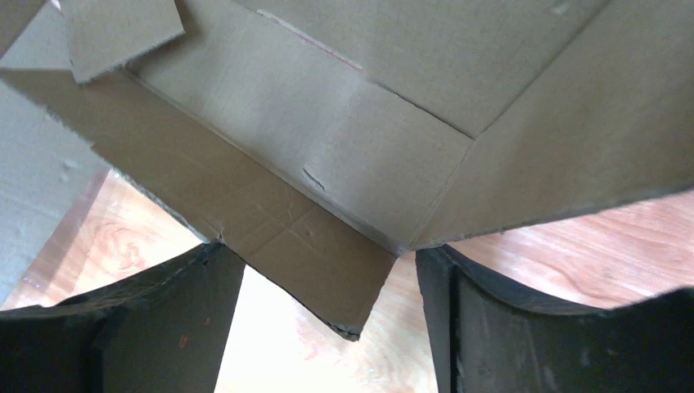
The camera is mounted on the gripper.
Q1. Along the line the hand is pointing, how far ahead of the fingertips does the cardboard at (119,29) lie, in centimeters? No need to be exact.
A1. about 9 centimeters

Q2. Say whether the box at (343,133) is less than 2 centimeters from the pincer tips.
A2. no

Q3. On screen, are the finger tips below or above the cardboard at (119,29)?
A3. below

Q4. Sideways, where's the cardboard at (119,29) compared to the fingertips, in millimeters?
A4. 105 millimeters to the left

